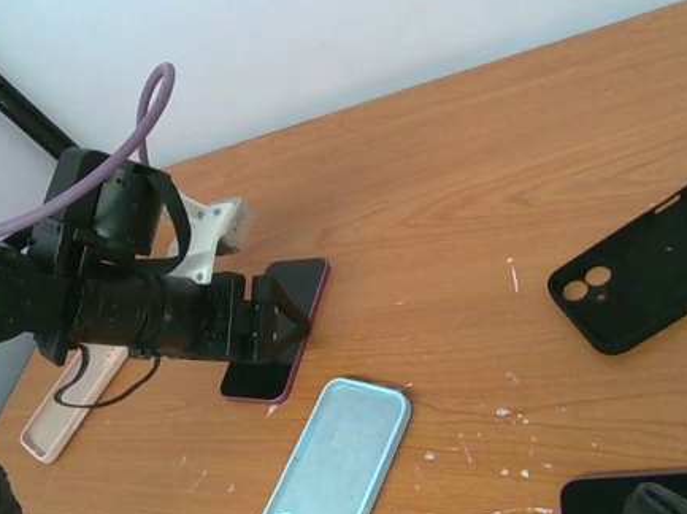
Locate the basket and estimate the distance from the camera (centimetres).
Not visible
Which one is less deep in the scene, point (x=505, y=473) or point (x=180, y=429)?
Point (x=505, y=473)
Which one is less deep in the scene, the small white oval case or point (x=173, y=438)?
Small white oval case not found
Locate a pale pink case and estimate the distance from the camera (centimetres).
(x=59, y=422), 64 centimeters
